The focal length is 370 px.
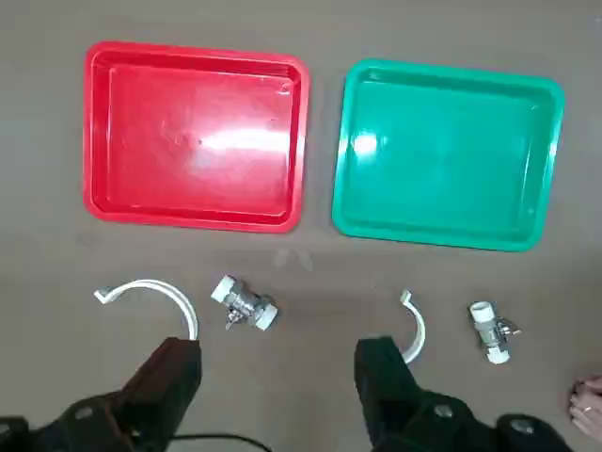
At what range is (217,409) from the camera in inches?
24.43

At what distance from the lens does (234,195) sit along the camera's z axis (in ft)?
1.90

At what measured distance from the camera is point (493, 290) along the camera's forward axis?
1.975ft

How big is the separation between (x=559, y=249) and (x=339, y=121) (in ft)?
1.38

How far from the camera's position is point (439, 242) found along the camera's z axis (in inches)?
22.58

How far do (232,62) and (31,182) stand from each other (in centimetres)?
37.1

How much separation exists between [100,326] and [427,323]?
21.48 inches

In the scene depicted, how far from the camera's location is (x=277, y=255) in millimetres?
591

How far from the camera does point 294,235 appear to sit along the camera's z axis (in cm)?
58.8

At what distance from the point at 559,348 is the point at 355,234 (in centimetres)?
40.9

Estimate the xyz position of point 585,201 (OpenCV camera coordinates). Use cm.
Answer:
(45.9, -4.6, 58.7)

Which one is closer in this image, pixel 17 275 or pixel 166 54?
pixel 166 54

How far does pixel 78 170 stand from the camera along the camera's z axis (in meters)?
0.57

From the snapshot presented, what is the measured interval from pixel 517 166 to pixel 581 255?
18.7 cm

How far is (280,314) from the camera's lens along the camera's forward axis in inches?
23.73

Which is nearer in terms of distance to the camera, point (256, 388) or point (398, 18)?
point (398, 18)

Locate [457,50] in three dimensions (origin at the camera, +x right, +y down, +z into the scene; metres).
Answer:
(0.237, -0.277, 0.557)

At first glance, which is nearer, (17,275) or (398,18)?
(398,18)

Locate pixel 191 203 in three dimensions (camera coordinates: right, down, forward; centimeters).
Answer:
(-17.9, -4.2, 58.0)

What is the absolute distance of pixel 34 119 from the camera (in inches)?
22.09

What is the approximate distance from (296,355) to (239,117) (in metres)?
0.40
